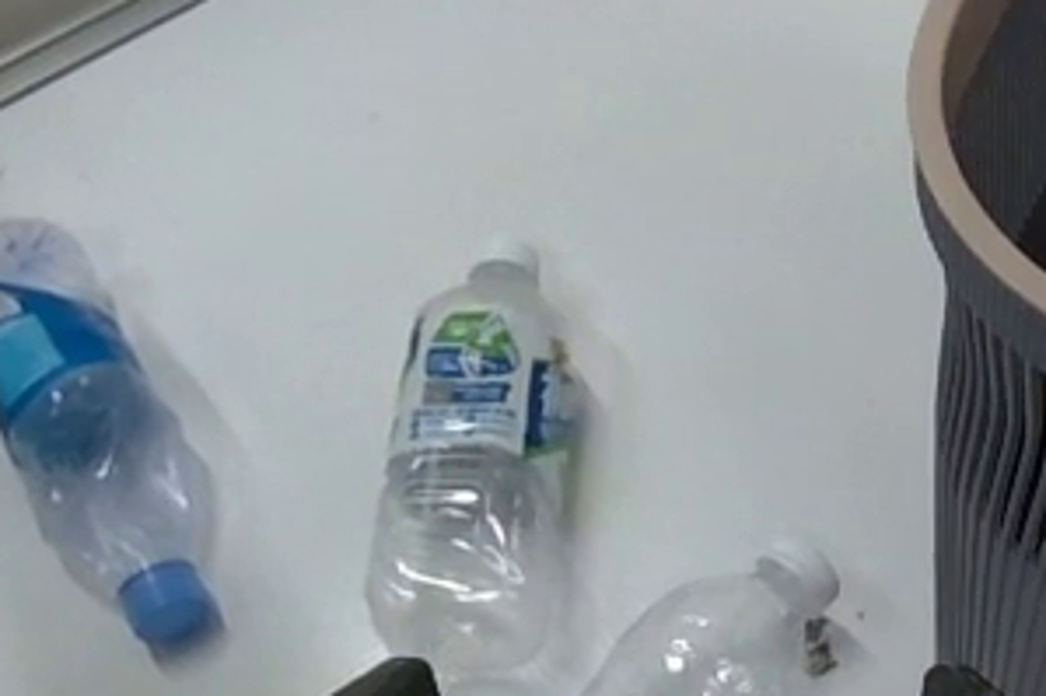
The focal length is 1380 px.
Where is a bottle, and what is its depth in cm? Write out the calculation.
Pixel: (117, 480)
Edge pixels: (18, 467), (156, 399)
Size in pixels = √((156 − 18)² + (467 − 399)²) = 154 px
Real size ≈ 6.3 cm
Depth = focal length × real size ÷ size in pixels = 1380 × 6.3 ÷ 154 = 56.5 cm
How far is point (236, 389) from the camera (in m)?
0.642
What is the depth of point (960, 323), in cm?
30.9
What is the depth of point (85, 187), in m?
0.721
